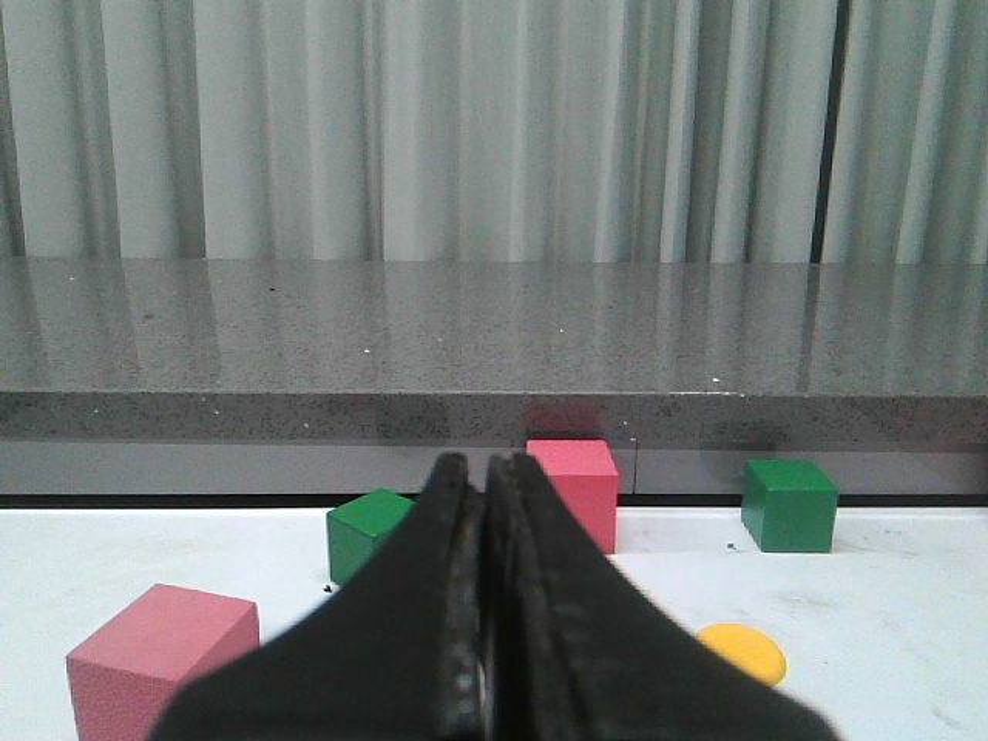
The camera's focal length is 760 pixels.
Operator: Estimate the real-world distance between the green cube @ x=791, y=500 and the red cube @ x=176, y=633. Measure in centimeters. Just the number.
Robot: 38.8
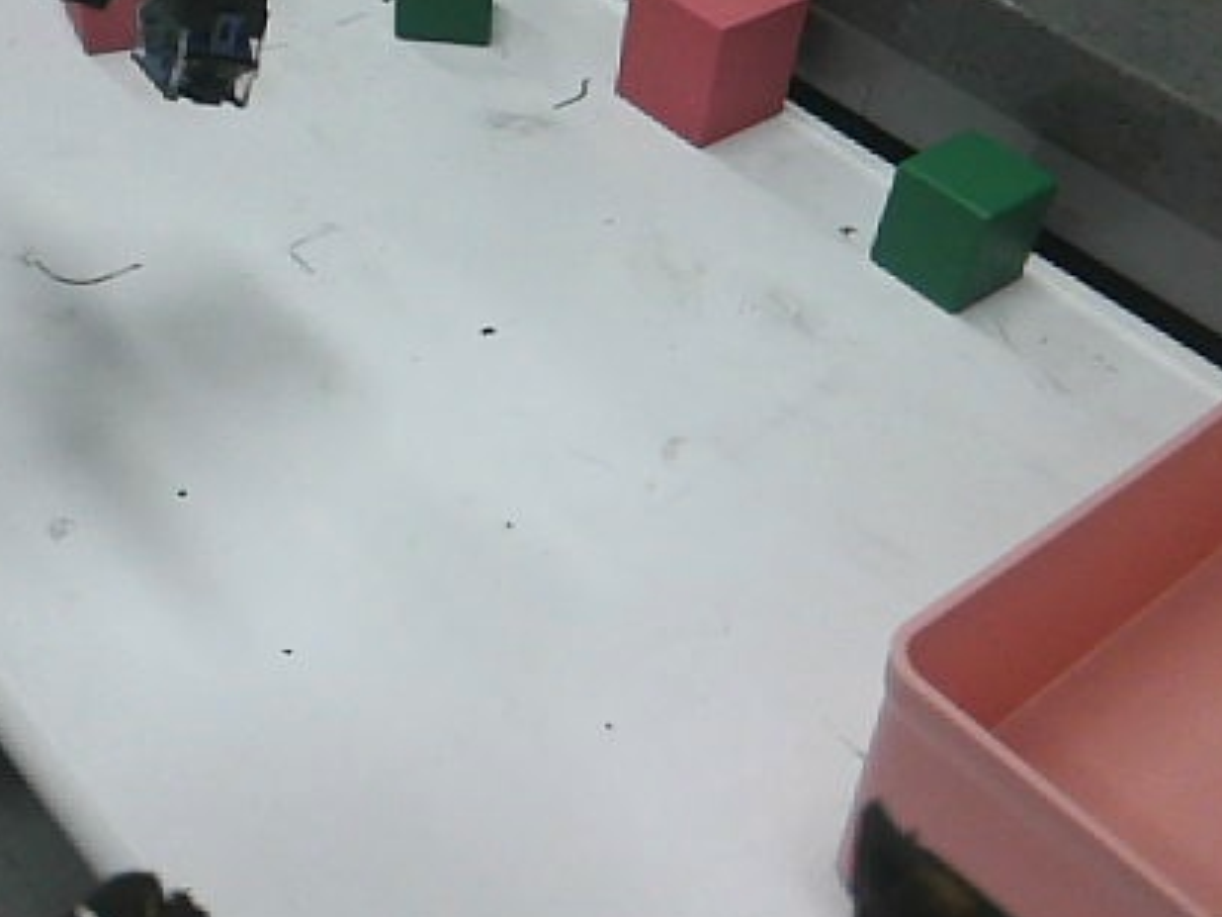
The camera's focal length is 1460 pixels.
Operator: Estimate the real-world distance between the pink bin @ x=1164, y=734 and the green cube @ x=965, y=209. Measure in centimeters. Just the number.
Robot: 23.2
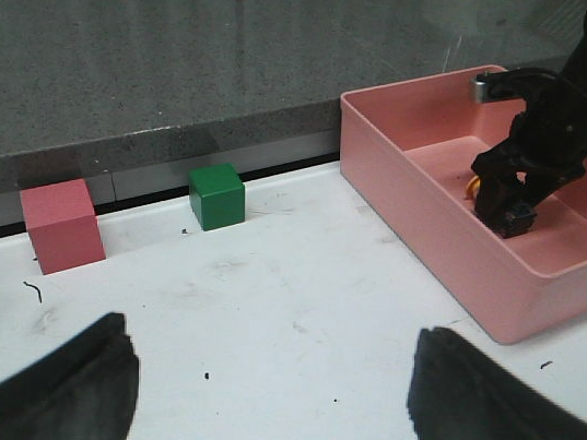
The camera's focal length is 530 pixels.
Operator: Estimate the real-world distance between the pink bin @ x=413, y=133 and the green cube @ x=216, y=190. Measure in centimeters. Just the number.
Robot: 28.7
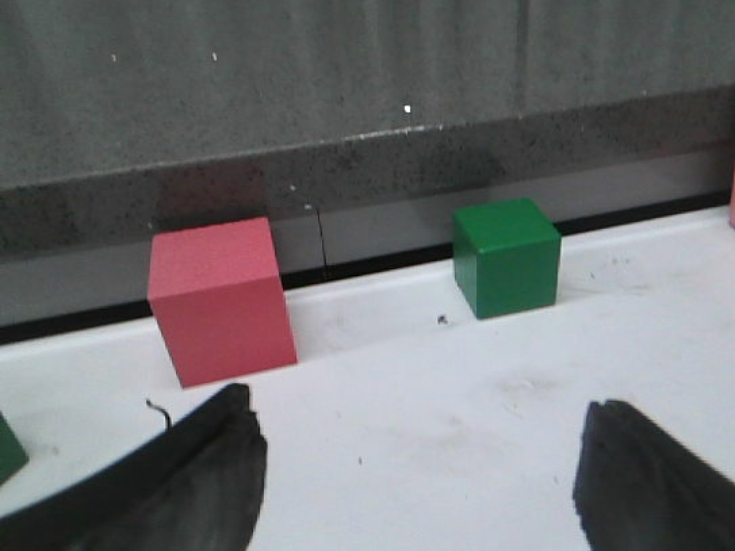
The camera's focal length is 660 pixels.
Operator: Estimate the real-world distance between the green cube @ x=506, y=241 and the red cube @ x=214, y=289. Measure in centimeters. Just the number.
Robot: 15.1
